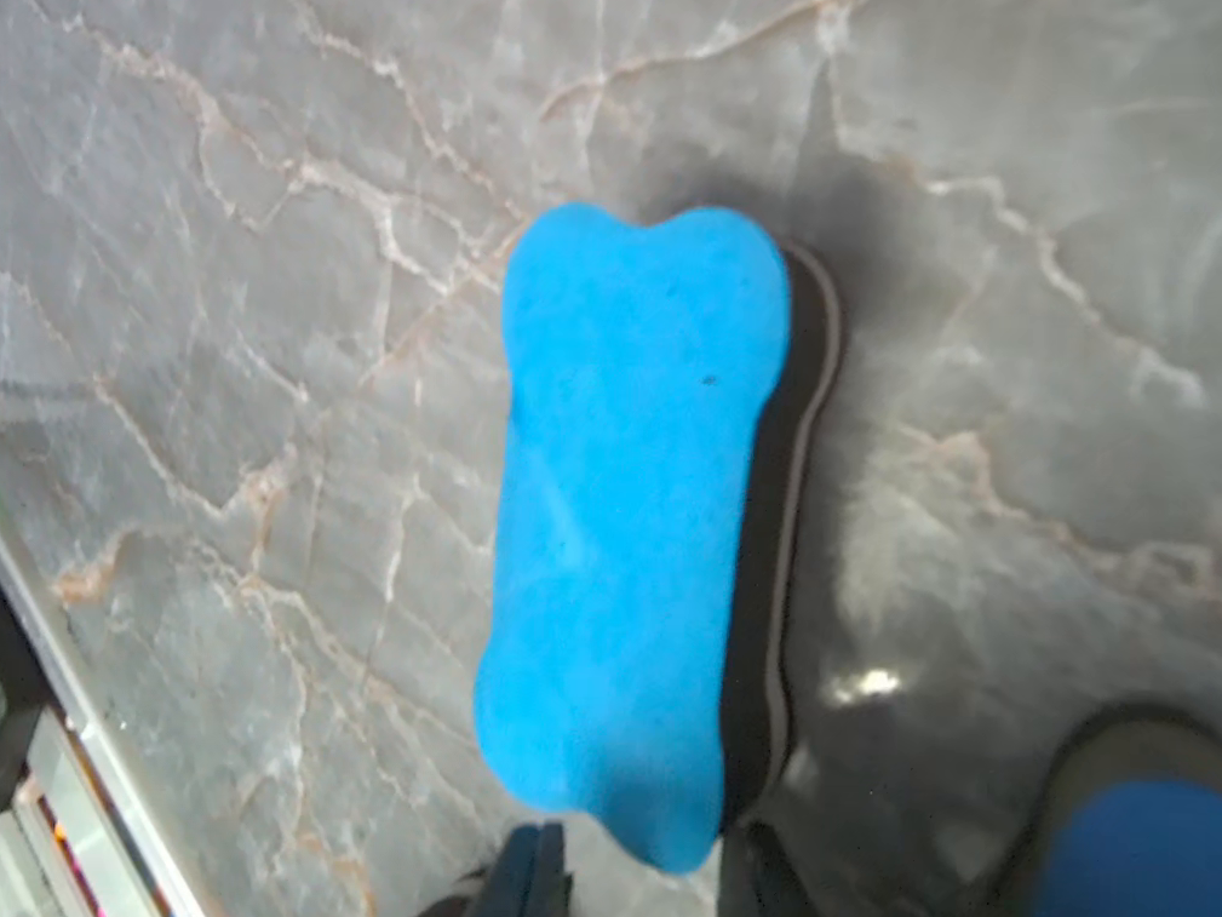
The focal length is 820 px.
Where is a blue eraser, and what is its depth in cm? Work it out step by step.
Pixel: (670, 331)
Endpoints: (605, 827), (683, 213)
Apparent size = √((683 - 605)² + (827 - 213)²) = 619 px
Actual size ≈ 6.6 cm
Distance from the camera = focal length · actual size / apparent size = 820 · 6.6 / 619 = 8.7 cm
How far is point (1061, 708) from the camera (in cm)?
9.0
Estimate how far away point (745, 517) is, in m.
0.091
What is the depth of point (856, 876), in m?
0.103
